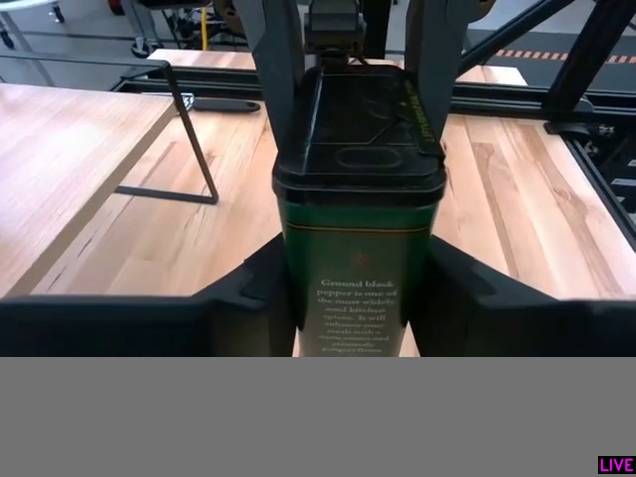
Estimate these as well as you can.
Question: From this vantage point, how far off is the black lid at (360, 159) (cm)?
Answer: 6.0 centimetres

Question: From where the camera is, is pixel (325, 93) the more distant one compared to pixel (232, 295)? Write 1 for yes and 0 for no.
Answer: 1

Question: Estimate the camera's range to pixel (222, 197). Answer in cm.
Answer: 40.8 centimetres

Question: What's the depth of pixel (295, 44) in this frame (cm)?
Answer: 9.4 centimetres

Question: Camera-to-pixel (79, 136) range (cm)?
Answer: 25.4 centimetres

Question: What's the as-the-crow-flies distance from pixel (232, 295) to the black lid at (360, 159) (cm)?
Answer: 3.5 centimetres

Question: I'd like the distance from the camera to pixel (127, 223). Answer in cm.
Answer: 37.8 centimetres

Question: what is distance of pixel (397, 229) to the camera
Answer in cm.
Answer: 6.1 centimetres

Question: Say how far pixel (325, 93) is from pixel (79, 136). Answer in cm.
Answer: 26.0 centimetres

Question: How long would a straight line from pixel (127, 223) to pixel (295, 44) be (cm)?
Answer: 37.1 centimetres

